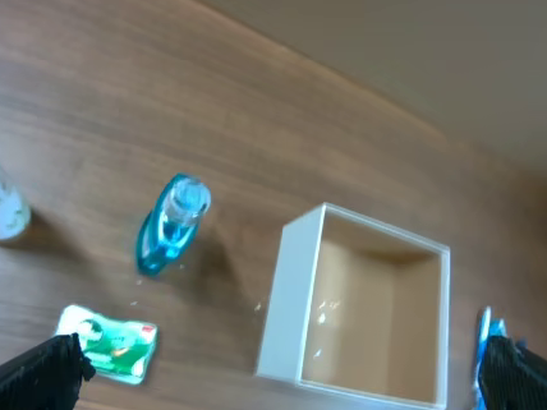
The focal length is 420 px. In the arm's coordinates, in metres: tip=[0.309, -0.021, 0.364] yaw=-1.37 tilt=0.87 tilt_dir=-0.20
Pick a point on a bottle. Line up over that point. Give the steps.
Bottle: pixel (184, 201)
Where the gripper would land: (127, 348)
Offset right in the image ≈ 0.014 m
Offset up in the image ≈ 0.106 m
Image right, in the arm's axes = (cos(yaw), sin(yaw)) = (cos(-1.37), sin(-1.37)) = (0.199, -0.980)
Image up, in the arm's axes = (-sin(yaw), cos(yaw)) = (0.980, 0.199)
Move = offset right · image right + offset up · image up = 0.014 · (0.199, -0.980) + 0.106 · (0.980, 0.199) = (0.107, 0.007) m
New position = tip + move = (0.309, -0.021) + (0.107, 0.007) = (0.416, -0.014) m
Length of the move = √(0.107² + 0.007²) = 0.107 m
Lined up already (within 0.02 m)? 0.107 ≥ 0.02, so no
